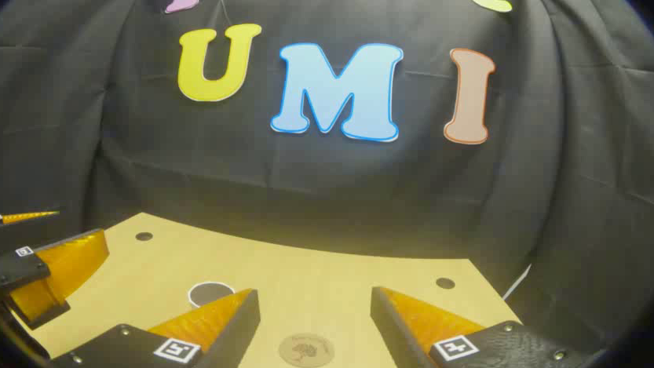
The round coaster at <306, 349> appears at a camera distance of 326 millimetres.
Measured from the camera, the point at <414, 237> sits behind the point at <312, 334> by 358 millimetres.
Judging by eye, the point at <345, 103> is 673 millimetres from the camera.
